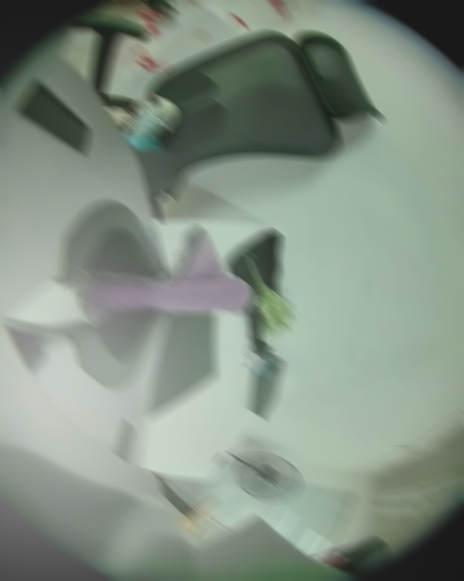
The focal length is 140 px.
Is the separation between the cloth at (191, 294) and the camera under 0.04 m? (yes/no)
No

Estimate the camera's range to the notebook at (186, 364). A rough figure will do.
About 0.18 m

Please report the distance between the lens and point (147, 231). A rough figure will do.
About 0.07 m

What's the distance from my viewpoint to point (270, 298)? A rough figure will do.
About 0.36 m

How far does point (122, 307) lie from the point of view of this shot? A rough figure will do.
About 0.08 m

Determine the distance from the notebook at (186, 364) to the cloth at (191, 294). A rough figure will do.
About 0.14 m

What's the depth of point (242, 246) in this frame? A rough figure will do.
About 0.29 m

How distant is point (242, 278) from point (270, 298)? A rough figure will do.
About 0.12 m

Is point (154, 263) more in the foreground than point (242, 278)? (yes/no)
Yes

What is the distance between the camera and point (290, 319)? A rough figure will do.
About 0.38 m

